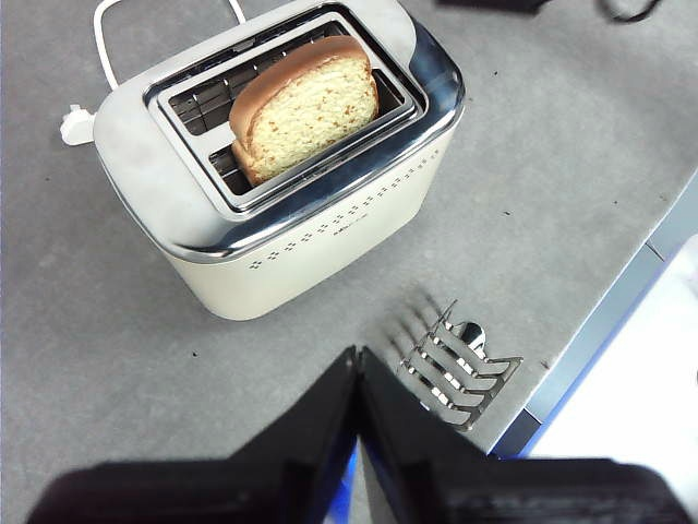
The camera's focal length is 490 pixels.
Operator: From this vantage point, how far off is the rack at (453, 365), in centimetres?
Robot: 47.5
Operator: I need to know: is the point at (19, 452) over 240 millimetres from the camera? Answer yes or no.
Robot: yes
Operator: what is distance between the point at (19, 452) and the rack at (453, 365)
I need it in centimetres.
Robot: 38.6
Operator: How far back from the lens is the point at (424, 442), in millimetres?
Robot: 82
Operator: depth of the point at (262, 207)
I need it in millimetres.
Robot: 314
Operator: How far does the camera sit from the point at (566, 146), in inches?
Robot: 22.6
